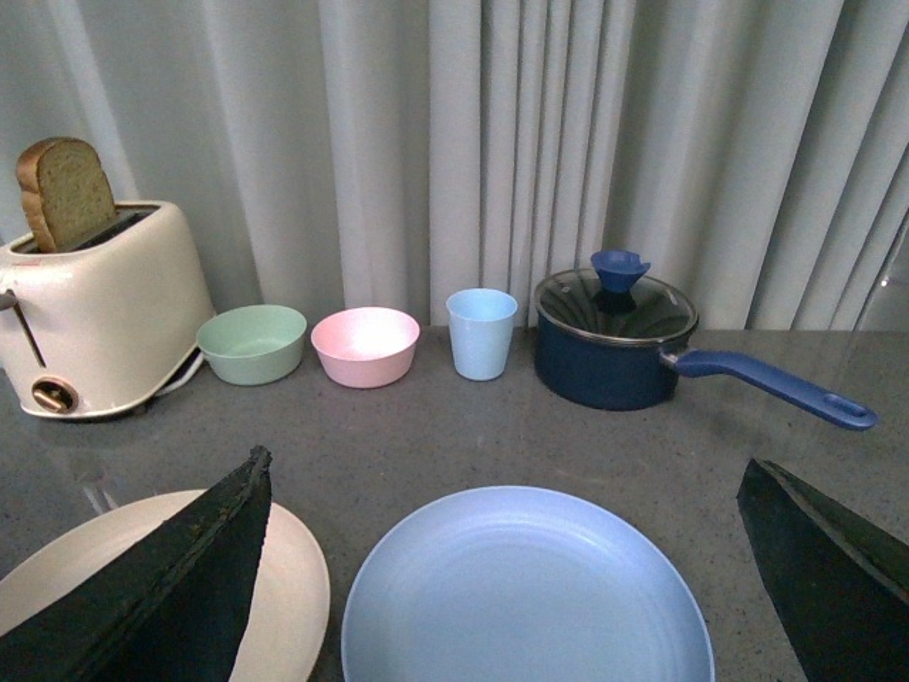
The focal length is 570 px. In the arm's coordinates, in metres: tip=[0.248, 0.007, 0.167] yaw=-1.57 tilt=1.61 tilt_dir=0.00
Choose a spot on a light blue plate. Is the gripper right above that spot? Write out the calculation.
Light blue plate: pixel (526, 588)
Going straight down, the gripper lands: below the image
Offset right in the image ≈ 0.034 m
Offset up in the image ≈ 0.189 m
Image right, in the arm's axes = (cos(yaw), sin(yaw)) = (cos(-1.57), sin(-1.57)) = (0.001, -1.000)
Image up, in the arm's axes = (-sin(yaw), cos(yaw)) = (1.000, 0.001)
Move = offset right * image right + offset up * image up = 0.034 * (0.001, -1.000) + 0.189 * (1.000, 0.001) = (0.189, -0.034) m
Target = tip + move = (0.248, 0.007) + (0.189, -0.034) = (0.437, -0.027) m
Length of the move = sqrt(0.189^2 + (-0.034)^2) = 0.192 m
Lined up (within 0.02 m)? 0.192 >= 0.02, so no
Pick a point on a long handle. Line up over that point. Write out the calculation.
Long handle: pixel (774, 388)
Going straight down, the gripper lands: below the image
Offset right in the image ≈ 0.248 m
Offset up in the image ≈ 0.313 m
Image right, in the arm's axes = (cos(yaw), sin(yaw)) = (cos(-1.57), sin(-1.57)) = (0.001, -1.000)
Image up, in the arm's axes = (-sin(yaw), cos(yaw)) = (1.000, 0.001)
Move = offset right * image right + offset up * image up = 0.248 * (0.001, -1.000) + 0.313 * (1.000, 0.001) = (0.313, -0.248) m
Target = tip + move = (0.248, 0.007) + (0.313, -0.248) = (0.561, -0.241) m
Length of the move = sqrt(0.313^2 + (-0.248)^2) = 0.399 m
Lined up to begin with (within 0.02 m)? 0.399 >= 0.02, so no
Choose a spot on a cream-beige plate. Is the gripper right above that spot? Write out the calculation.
Cream-beige plate: pixel (291, 570)
Going straight down, the gripper lands: below the image
Offset right in the image ≈ -0.125 m
Offset up in the image ≈ 0.189 m
Image right, in the arm's axes = (cos(yaw), sin(yaw)) = (cos(-1.57), sin(-1.57)) = (0.001, -1.000)
Image up, in the arm's axes = (-sin(yaw), cos(yaw)) = (1.000, 0.001)
Move = offset right * image right + offset up * image up = -0.125 * (0.001, -1.000) + 0.189 * (1.000, 0.001) = (0.189, 0.125) m
Target = tip + move = (0.248, 0.007) + (0.189, 0.125) = (0.437, 0.132) m
Length of the move = sqrt(0.189^2 + 0.125^2) = 0.227 m
Lined up (within 0.02 m)? 0.227 >= 0.02, so no
